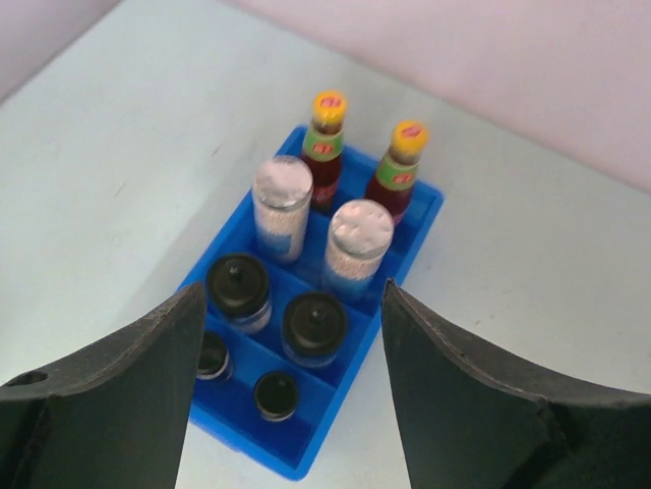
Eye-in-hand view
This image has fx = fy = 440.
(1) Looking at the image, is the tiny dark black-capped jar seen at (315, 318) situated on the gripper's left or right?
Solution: Right.
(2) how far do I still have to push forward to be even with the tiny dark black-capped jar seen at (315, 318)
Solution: About 0.120 metres.
